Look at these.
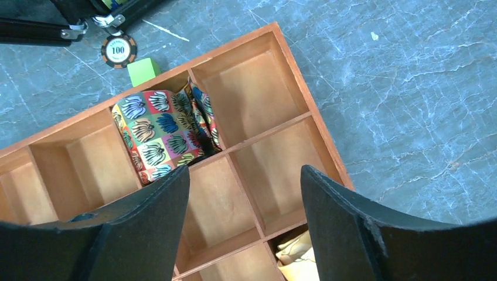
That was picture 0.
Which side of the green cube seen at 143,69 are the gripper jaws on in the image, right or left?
right
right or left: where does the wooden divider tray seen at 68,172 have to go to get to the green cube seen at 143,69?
right
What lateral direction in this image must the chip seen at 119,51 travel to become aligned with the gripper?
right
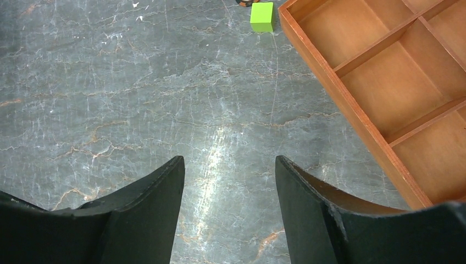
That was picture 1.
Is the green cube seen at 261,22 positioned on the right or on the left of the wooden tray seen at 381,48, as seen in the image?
left
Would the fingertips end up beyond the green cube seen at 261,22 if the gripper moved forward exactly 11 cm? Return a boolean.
false
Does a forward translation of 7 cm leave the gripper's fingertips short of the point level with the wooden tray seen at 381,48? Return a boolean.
true
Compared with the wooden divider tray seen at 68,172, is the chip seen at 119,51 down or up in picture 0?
up
